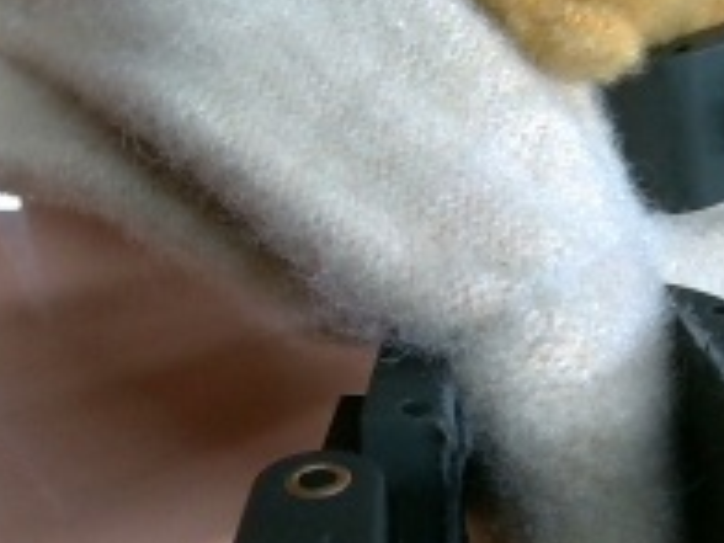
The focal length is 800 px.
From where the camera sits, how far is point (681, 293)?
0.092 meters

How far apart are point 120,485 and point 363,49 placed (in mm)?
108

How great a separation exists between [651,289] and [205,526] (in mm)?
118

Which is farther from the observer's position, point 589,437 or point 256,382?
point 256,382

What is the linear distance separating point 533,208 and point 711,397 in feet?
0.087

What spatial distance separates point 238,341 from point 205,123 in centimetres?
9.2

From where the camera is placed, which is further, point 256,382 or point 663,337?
point 256,382

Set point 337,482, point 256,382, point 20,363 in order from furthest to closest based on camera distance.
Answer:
point 256,382 → point 20,363 → point 337,482

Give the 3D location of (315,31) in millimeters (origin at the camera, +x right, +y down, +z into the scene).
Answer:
(-5, -29, 101)

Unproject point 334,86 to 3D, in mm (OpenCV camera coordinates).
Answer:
(-3, -20, 91)

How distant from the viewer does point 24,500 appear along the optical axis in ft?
0.517

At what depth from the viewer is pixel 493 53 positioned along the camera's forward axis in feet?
0.326

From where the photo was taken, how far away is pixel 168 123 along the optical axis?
0.104m

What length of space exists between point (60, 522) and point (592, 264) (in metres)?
0.121

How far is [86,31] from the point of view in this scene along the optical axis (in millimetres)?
115

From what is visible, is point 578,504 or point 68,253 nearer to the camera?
point 578,504

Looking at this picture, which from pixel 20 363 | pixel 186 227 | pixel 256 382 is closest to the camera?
pixel 186 227

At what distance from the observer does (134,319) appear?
17.8 centimetres

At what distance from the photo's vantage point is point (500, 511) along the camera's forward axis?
0.085 metres

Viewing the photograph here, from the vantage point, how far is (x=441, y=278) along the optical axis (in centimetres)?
8.3

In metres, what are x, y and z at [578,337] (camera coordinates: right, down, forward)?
(0.023, 0.007, 0.081)

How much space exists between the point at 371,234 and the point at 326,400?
11.5cm

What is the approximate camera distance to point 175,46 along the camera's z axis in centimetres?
10.5
